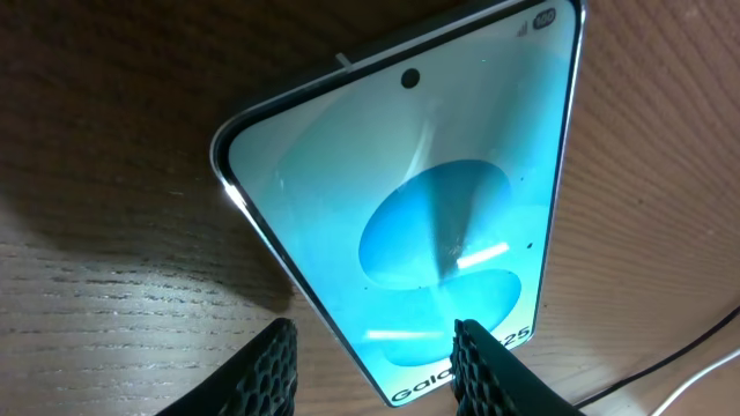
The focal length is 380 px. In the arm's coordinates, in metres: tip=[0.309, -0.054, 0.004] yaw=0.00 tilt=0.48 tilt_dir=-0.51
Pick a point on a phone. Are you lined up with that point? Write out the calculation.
Phone: pixel (386, 168)
Spot straight below the gripper: (358, 318)
Error right in the image ~ 0.006 m
Error up in the image ~ 0.048 m
Image right, in the arm's axes = (cos(yaw), sin(yaw)) = (cos(0.00), sin(0.00)) = (1.000, 0.000)
Image up, in the arm's axes = (-sin(yaw), cos(yaw)) = (0.000, 1.000)
Move = error right * image right + error up * image up = 0.006 * (1.000, 0.000) + 0.048 * (0.000, 1.000) = (0.006, 0.048) m
Target = tip + move = (0.309, -0.054) + (0.006, 0.048) = (0.315, -0.006) m
Distance to move = sqrt(0.006**2 + 0.048**2) = 0.048 m
Lined up (within 0.02 m)? 0.048 >= 0.02, so no
